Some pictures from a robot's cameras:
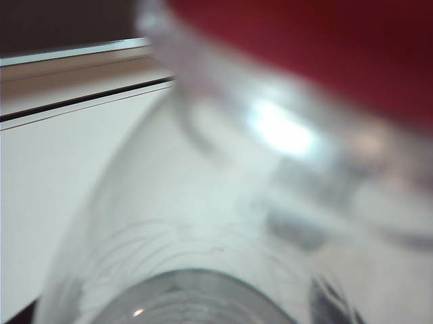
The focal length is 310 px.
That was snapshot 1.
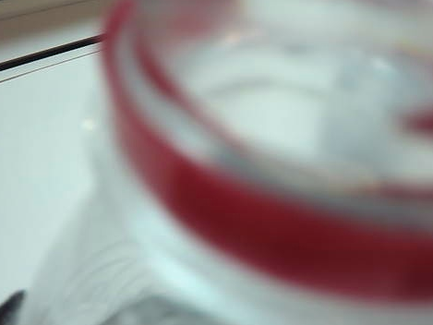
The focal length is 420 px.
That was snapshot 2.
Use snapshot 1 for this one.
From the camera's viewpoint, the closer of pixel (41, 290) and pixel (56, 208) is pixel (41, 290).
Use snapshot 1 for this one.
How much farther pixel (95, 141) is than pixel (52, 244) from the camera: 10.8 cm.
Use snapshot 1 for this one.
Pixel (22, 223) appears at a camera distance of 24.4 cm.
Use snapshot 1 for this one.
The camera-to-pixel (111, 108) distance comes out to 40.2 cm.
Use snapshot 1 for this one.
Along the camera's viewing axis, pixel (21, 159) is 30.0 cm out.
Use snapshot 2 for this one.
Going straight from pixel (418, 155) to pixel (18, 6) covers 45.3 cm.
